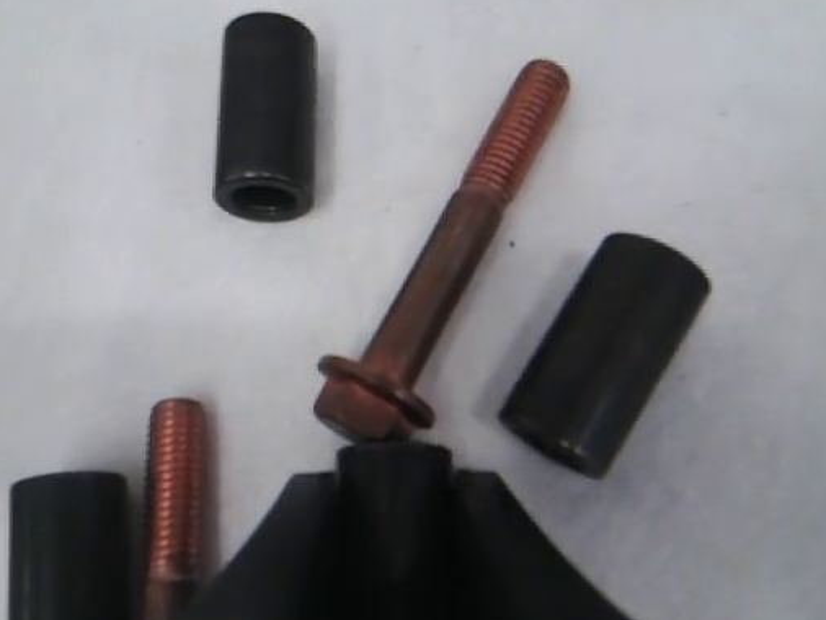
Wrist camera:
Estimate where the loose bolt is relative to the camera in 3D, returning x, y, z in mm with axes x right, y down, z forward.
(8, -7, 124)

